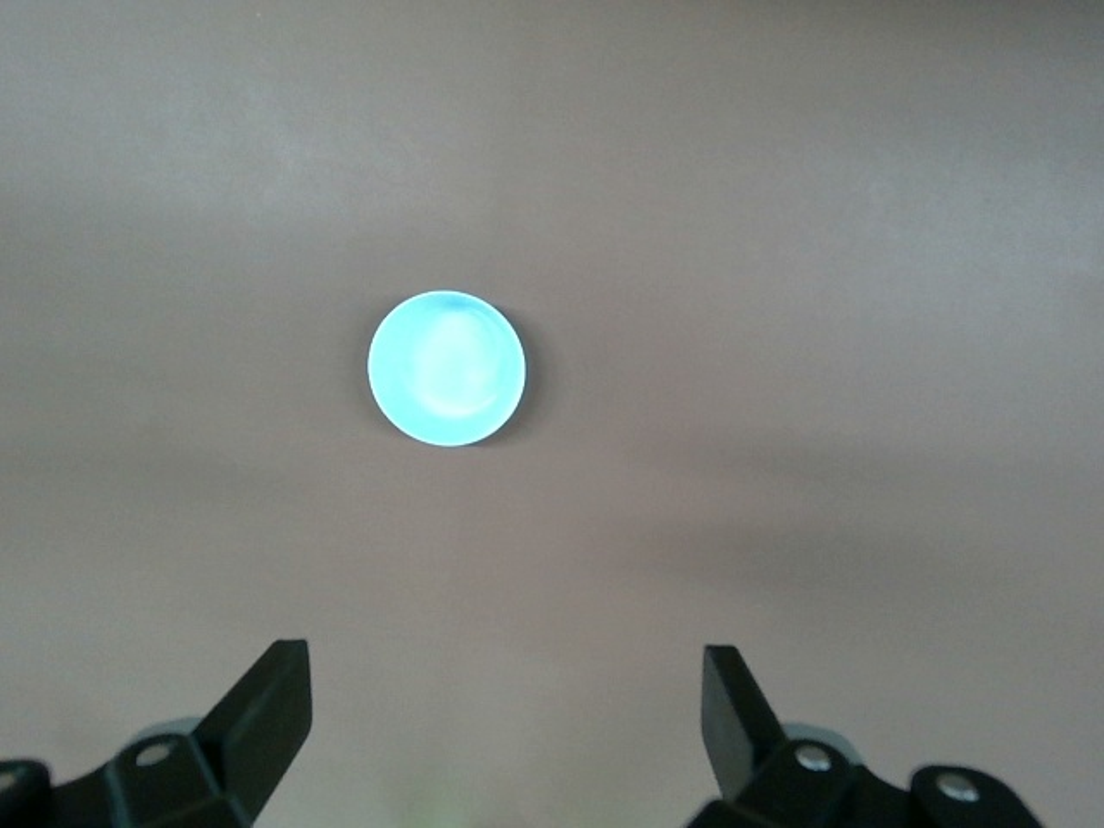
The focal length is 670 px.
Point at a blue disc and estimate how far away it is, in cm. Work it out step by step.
Pixel: (445, 357)
Edges: (368, 369), (525, 369)
Apparent size = 525 - 368 = 157 px
Physical size ≈ 12.3 cm
Distance from the camera = focal length × physical size / apparent size = 670 × 12.3 / 157 = 52.5 cm
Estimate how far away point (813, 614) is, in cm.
60.0
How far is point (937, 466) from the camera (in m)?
0.570
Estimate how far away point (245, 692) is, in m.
0.125
